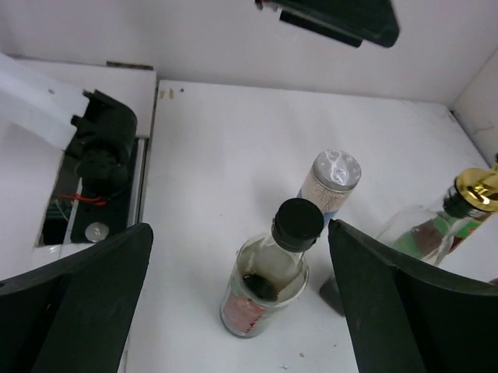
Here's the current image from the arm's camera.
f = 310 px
How far does the arm still need to advance before the fingertips are even with the bottle near (270, 273)? Measure in inches. A rough figure will do. Format: JSON
Answer: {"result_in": 1}
Which way must you shift to be aligned with the bottle near (270, 273): left or right? Format: JSON
Answer: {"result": "right"}
